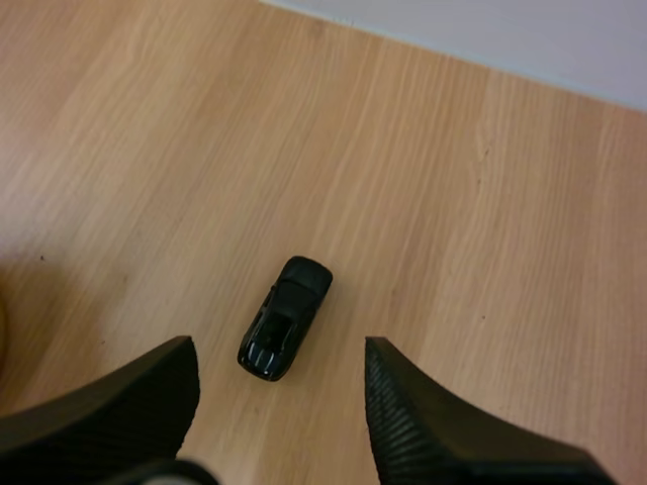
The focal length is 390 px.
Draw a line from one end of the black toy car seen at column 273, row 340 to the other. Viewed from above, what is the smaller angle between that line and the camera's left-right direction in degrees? Approximately 64°.
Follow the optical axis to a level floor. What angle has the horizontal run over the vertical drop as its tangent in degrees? Approximately 19°.
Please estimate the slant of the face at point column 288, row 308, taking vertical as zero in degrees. Approximately 84°.
